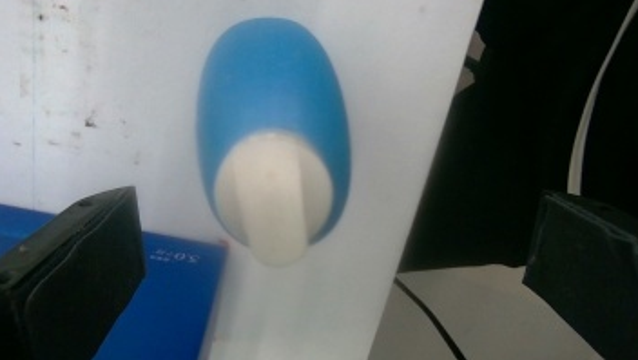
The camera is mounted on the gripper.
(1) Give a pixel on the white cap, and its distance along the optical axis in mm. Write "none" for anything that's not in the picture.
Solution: 272,199, 101 mm
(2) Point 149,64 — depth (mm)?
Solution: 267
